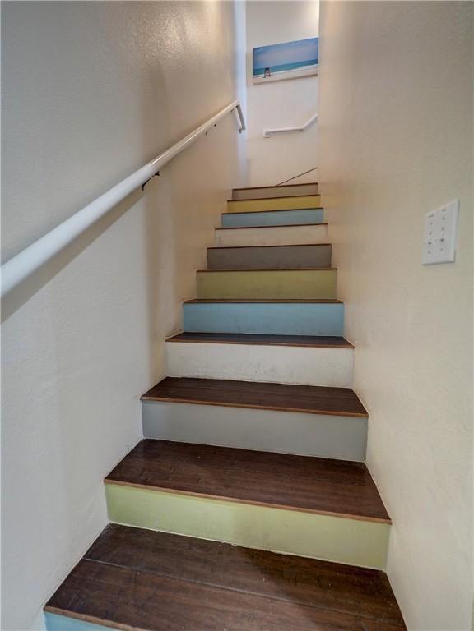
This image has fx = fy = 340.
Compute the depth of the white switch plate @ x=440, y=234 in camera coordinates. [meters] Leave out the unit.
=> 0.729
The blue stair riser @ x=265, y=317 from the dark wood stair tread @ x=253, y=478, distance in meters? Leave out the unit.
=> 0.755
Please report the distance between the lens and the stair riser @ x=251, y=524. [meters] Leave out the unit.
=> 1.040
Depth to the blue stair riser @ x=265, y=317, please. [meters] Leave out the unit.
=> 1.662
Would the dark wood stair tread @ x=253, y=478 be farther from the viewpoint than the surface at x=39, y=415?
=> Yep
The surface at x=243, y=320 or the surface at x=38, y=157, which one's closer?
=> surface at x=38, y=157
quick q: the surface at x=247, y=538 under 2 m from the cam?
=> Yep
